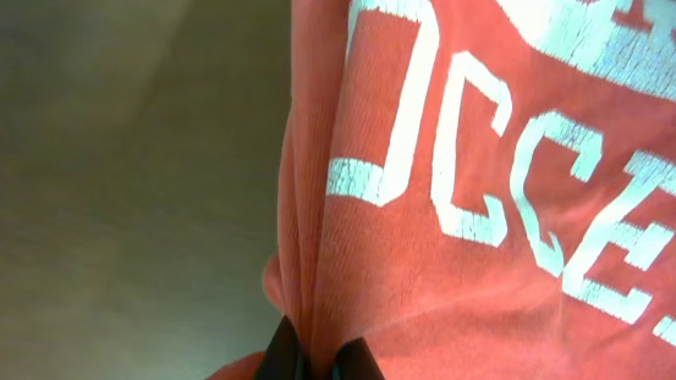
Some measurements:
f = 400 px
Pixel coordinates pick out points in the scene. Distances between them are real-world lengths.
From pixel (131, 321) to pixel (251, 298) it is 6.3 centimetres.
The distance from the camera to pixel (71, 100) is 19.2 centimetres.
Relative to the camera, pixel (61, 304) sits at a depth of 19.4 centimetres.
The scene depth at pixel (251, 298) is 18.4 centimetres.
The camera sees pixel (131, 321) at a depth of 19.0 centimetres.
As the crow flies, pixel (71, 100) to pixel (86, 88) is 1.0 centimetres.
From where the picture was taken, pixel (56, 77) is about 19.2 centimetres away.
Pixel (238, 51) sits 18.2 centimetres from the camera.
